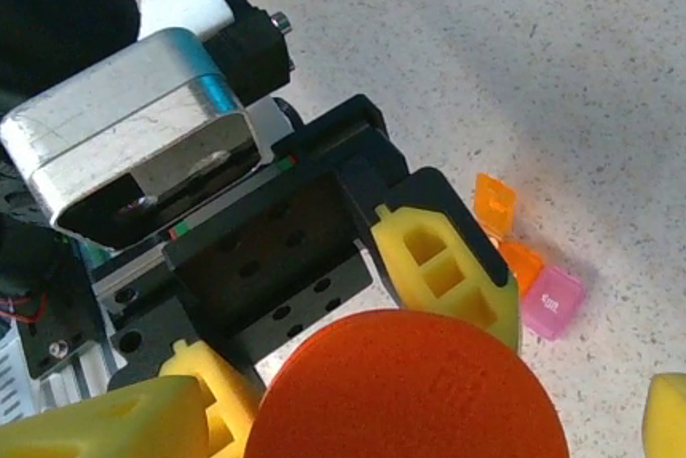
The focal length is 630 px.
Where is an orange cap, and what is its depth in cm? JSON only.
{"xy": [406, 434], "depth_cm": 9.0}
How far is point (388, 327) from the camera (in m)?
0.096
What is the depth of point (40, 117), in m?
0.115
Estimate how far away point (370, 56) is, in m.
0.508
